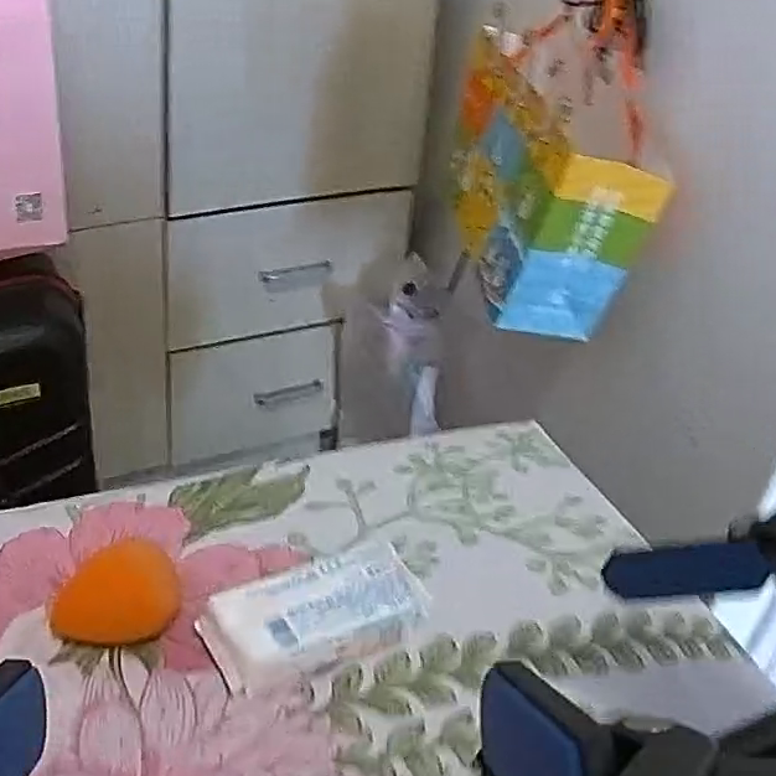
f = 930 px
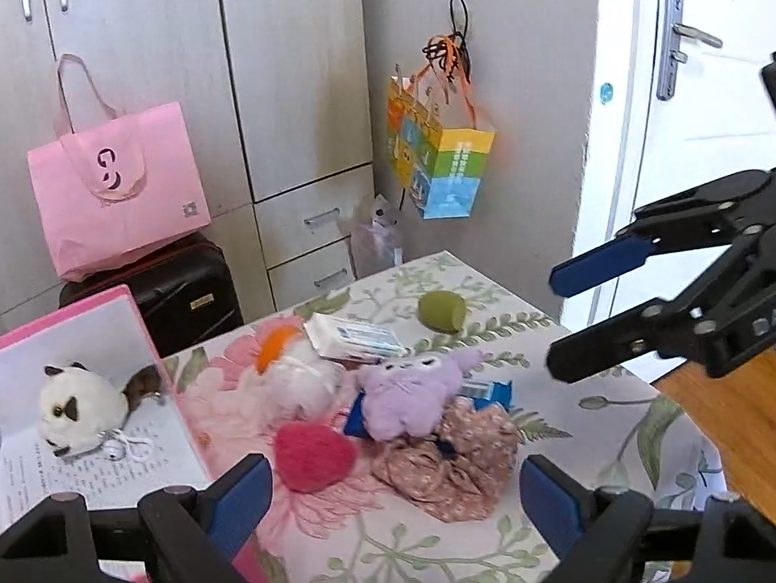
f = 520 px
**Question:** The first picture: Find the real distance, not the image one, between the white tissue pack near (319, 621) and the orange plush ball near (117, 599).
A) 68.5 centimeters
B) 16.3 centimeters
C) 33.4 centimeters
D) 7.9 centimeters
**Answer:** D) 7.9 centimeters

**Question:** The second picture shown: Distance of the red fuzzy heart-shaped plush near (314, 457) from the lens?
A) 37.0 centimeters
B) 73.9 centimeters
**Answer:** A) 37.0 centimeters

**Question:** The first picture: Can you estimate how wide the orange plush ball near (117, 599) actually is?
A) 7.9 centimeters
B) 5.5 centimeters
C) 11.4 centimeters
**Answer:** B) 5.5 centimeters

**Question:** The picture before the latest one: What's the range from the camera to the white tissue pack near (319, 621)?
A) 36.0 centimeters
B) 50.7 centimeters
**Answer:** A) 36.0 centimeters

